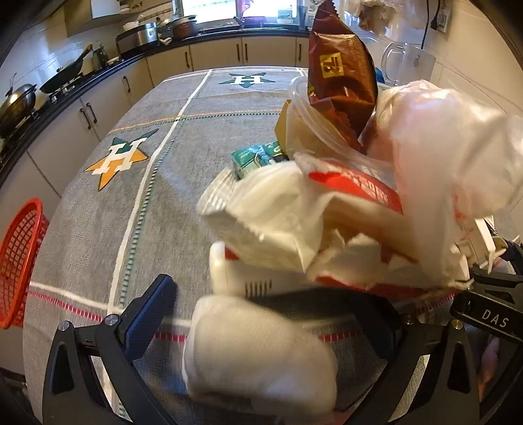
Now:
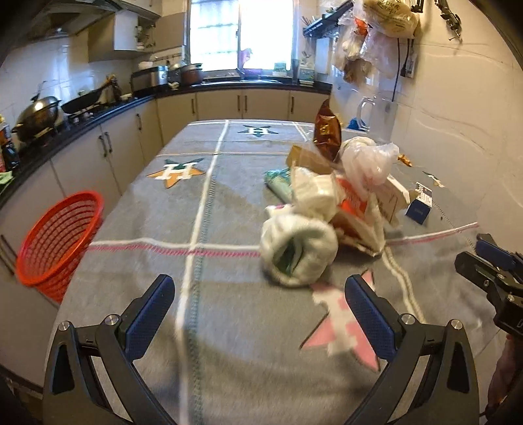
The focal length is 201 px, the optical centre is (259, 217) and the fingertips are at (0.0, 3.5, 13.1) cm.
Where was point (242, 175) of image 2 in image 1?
[202, 155]
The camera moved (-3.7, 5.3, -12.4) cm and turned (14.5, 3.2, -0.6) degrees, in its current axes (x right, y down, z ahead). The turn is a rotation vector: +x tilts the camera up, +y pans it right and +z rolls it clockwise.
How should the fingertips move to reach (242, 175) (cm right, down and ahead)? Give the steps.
Match in image 1: (202, 155)
Lens distortion: small
With the camera's turn undone = (202, 155) rotated by (-14.5, -3.2, 0.6) degrees = (193, 207)
Parallax in x = 193 - 242 = -49 px
Pixels from centre = 193 - 259 = -66 px
Depth = (focal length * move right - pixels from centre * move ahead) / parallax = (201 * (-3.7) - (-66) * (-12.4)) / (-49) = (-743.7 - 818.4) / (-49) = -1562.1 / (-49) = 31.9 cm
Right of the camera ≈ -2.9 cm
Down from the camera ≈ -6.8 cm
From the fingertips = (right, down, depth) - fingertips = (-2.9, -6.8, 31.9) - (0.0, 3.5, 13.1) = (-2.9, -10.3, 18.8) cm
Between the fingers? no
